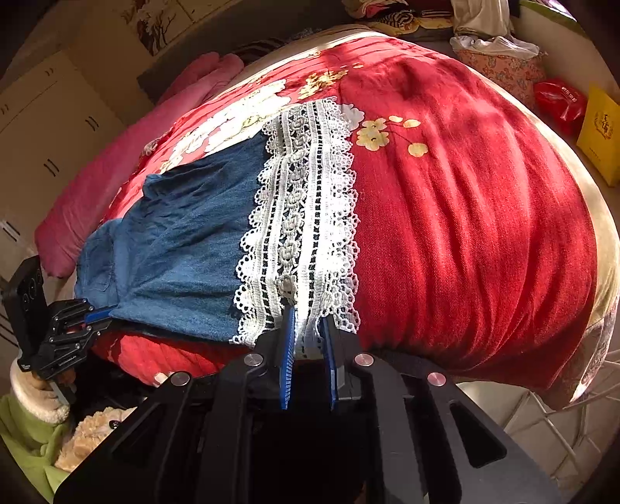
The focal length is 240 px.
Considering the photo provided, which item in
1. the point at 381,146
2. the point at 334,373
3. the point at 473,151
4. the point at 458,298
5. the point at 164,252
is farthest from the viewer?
the point at 164,252

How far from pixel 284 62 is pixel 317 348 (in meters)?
0.892

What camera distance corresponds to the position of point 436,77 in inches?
7.25

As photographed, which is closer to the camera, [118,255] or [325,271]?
[325,271]

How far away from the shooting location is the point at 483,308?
0.101m

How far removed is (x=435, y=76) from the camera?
186mm

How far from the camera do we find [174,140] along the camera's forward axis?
0.528 metres

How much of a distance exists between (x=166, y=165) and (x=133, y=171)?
1.458 feet

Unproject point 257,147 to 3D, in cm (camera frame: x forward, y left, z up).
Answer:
(19.6, 4.6, 9.7)

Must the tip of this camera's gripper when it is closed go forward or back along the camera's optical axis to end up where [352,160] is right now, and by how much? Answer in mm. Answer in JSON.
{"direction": "forward", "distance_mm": 41}

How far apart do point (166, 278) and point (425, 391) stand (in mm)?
197

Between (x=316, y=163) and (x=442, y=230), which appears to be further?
(x=316, y=163)

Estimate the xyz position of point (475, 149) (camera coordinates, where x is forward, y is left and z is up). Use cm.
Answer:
(12.7, -12.1, 7.6)

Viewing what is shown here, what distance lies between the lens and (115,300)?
0.222 m

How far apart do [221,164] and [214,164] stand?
1.2 cm

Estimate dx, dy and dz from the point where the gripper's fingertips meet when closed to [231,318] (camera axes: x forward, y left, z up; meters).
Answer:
(0.014, 0.050, -0.004)

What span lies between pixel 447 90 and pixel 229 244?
258 millimetres

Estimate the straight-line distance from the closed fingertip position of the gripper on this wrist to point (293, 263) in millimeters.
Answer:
33

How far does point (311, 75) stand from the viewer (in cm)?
33.5

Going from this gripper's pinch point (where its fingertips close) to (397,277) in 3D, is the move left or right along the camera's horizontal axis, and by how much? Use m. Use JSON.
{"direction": "right", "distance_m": 0.047}

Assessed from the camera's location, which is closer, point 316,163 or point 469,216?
point 469,216

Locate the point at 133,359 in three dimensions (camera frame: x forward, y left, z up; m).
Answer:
(0.209, 0.210, -0.126)

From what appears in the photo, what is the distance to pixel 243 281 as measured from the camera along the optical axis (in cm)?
14.5

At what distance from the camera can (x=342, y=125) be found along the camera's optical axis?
0.166 meters

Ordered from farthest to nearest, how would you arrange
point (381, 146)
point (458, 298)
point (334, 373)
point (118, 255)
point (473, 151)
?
point (118, 255) → point (381, 146) → point (473, 151) → point (458, 298) → point (334, 373)

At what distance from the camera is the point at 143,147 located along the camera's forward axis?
2.194 ft

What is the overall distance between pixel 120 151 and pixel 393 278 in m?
0.982
